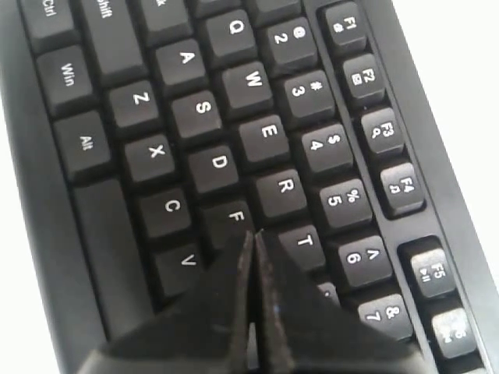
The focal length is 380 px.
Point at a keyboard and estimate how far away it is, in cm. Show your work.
Position in the image: (177, 126)
Edges: (19, 186), (457, 186)
Apparent span = 457 − 19 = 438 px
Physical span ≈ 14.7 cm
Depth = focal length × physical span / apparent span = 380 × 14.7 / 438 = 12.8 cm
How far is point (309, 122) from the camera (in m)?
0.13
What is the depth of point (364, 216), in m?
0.12
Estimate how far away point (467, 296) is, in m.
0.12
